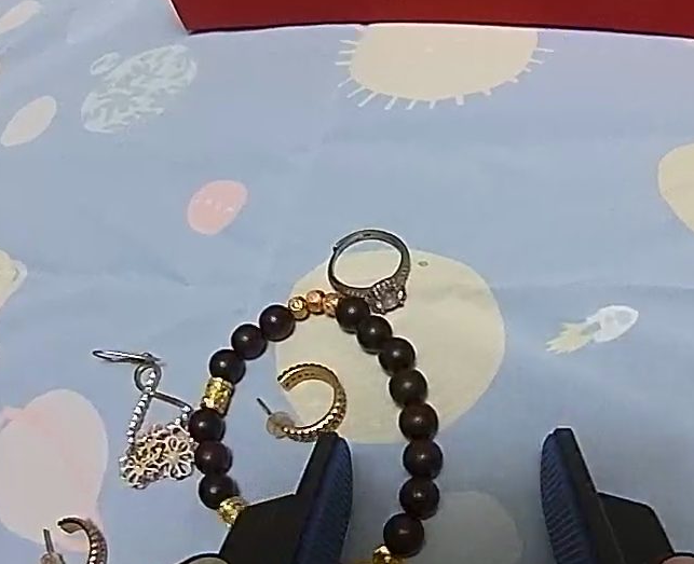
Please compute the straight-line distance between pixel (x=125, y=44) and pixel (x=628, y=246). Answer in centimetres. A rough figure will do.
22
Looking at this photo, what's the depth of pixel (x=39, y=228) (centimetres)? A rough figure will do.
21
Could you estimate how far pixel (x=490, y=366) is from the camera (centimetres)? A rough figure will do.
14
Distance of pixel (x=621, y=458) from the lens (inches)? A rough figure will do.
5
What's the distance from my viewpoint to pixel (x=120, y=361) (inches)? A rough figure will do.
7
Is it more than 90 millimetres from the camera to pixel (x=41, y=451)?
Yes
